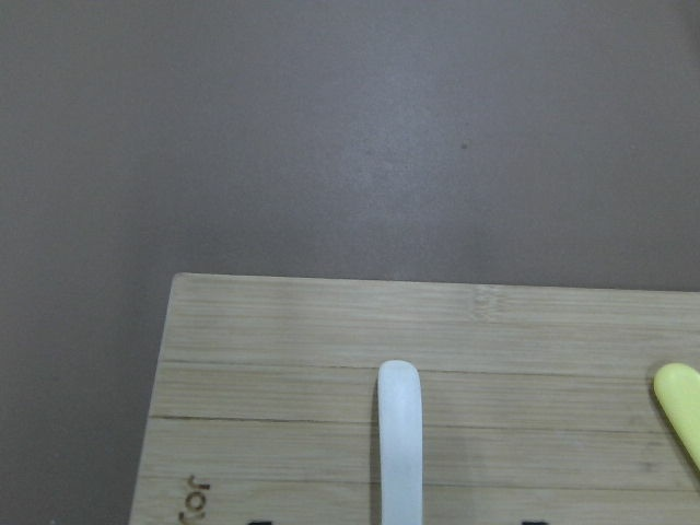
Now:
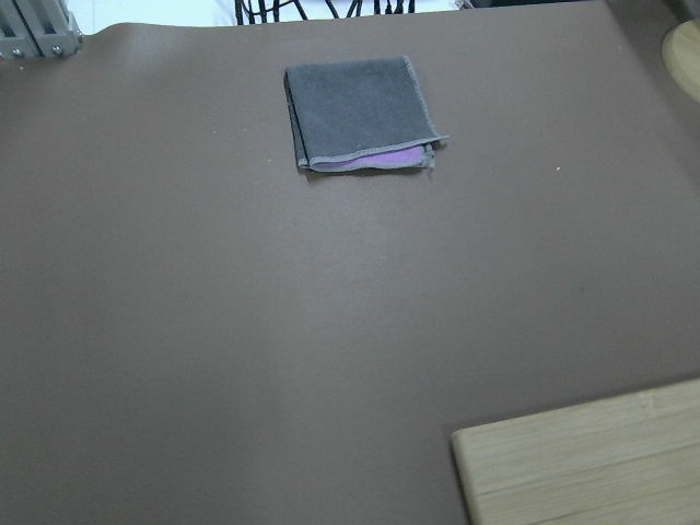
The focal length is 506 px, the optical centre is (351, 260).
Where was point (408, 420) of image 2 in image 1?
[131, 253]
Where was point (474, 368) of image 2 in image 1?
[257, 209]
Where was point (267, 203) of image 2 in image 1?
out of view
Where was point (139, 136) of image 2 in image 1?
out of view
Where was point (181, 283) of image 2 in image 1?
out of view
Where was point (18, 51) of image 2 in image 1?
out of view
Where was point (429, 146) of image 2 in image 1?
out of view
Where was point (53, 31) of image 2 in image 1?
out of view
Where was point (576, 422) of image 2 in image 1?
[362, 301]
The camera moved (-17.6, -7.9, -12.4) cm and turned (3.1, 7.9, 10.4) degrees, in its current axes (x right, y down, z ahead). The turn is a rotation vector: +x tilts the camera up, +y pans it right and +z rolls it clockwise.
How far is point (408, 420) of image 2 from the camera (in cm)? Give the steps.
Match in image 1: (131, 253)
Lens distortion: small
With the camera's turn undone = (131, 253) rotated by (-3.1, -7.9, -10.4) degrees = (47, 330)
Shift in x = 47 - 408 = -361 px
Pixels from centre = 47 - 351 = -304 px
Depth = (focal length · move right - pixels from centre · move ahead) / shift = (506 · (-17.6) - (-304) · (-12.4)) / (-361) = (-8905.6 - 3769.6) / (-361) = -12675.2 / (-361) = 35.1 cm
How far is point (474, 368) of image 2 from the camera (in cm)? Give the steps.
Match in image 1: (257, 209)
Lens distortion: small
With the camera's turn undone = (257, 209) rotated by (-3.1, -7.9, -10.4) degrees = (178, 260)
Shift in x = 178 - 474 = -296 px
Pixels from centre = 178 - 351 = -173 px
Depth = (focal length · move right - pixels from centre · move ahead) / shift = (506 · (-17.6) - (-173) · (-12.4)) / (-296) = (-8905.6 - 2145.2) / (-296) = -11050.8 / (-296) = 37.3 cm
